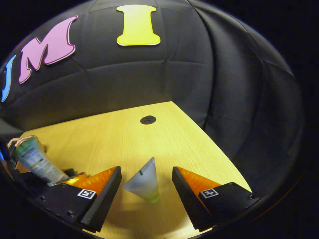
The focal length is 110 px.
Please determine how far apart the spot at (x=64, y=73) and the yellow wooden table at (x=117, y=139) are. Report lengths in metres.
0.363 m
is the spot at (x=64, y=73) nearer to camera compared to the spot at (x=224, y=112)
Yes
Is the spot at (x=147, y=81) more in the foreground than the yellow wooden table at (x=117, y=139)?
No
